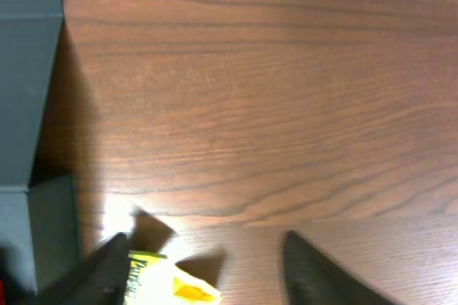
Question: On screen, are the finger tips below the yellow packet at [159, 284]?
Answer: No.

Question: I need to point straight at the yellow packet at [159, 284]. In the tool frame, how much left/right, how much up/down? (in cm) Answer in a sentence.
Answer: To line the gripper up with the yellow packet at [159, 284] in its own frame, it should move 5.0 centimetres to the left and 20.4 centimetres down.

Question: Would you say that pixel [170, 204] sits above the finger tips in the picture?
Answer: Yes.

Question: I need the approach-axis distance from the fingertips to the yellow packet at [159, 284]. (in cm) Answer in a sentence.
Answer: Projected onto the approach axis, the distance from the fingertips to the yellow packet at [159, 284] comes to 15.5 centimetres.

